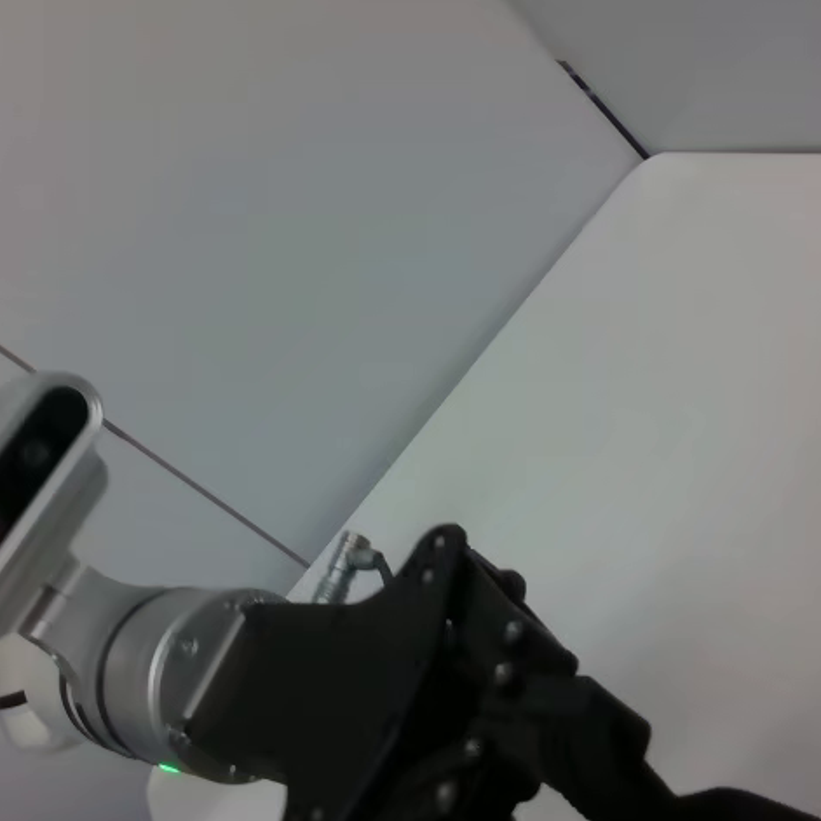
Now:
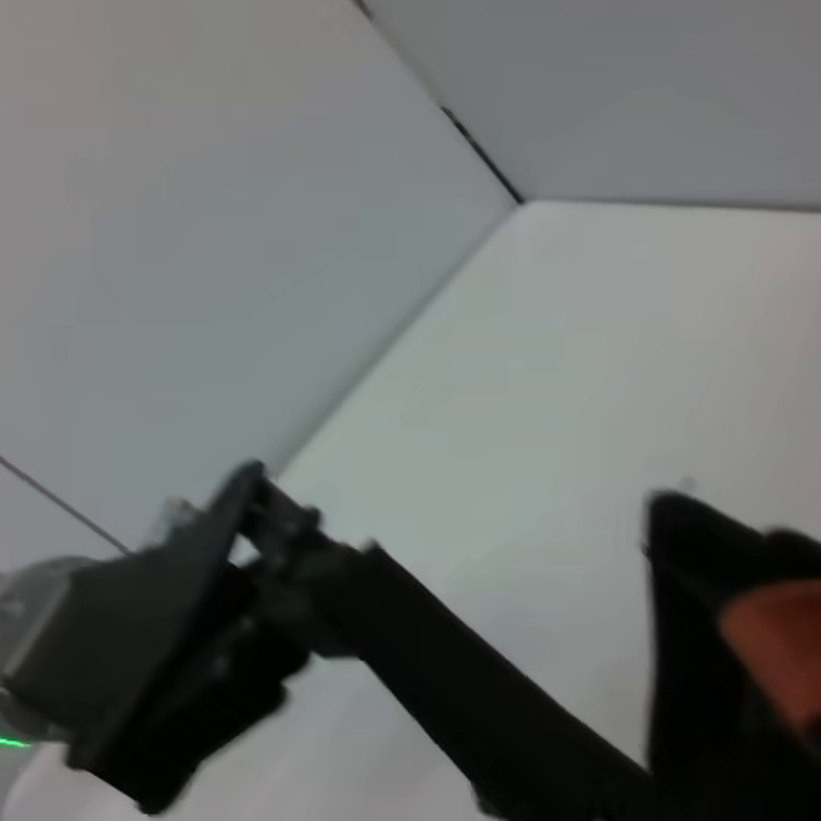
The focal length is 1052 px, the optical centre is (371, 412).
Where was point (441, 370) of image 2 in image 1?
[568, 337]
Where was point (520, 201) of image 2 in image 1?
[644, 154]
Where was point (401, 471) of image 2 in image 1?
[531, 444]
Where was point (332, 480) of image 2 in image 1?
[458, 454]
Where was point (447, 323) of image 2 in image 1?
[571, 287]
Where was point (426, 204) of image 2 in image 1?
[545, 164]
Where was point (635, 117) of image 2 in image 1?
[774, 59]
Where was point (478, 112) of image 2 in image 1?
[598, 64]
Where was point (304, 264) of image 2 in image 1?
[421, 233]
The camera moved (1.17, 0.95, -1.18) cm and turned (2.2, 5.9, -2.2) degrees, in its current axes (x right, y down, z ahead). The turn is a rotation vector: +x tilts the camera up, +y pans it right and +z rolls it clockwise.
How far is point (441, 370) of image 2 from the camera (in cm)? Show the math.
In image 1: (568, 337)
Lens distortion: small
Corrected for the turn = (568, 337) rotated by (-2.2, -5.9, 2.2) degrees = (459, 384)
Shift in x = 459 - 441 = 18 px
Pixels from centre = 459 - 371 = 88 px
Depth = (focal length * move right - pixels from centre * move ahead) / shift = (1052 * 1.17 - 88 * (-1.18)) / 18 = (1230.84 - (-103.84)) / 18 = 1334.68 / 18 = 74.1 cm
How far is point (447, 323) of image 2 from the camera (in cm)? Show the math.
In image 1: (571, 287)
Lens distortion: small
Corrected for the turn = (571, 287) rotated by (-2.2, -5.9, 2.2) degrees = (464, 335)
Shift in x = 464 - 447 = 17 px
Pixels from centre = 464 - 371 = 93 px
Depth = (focal length * move right - pixels from centre * move ahead) / shift = (1052 * 1.17 - 93 * (-1.18)) / 17 = (1230.84 - (-109.74)) / 17 = 1340.58 / 17 = 78.9 cm
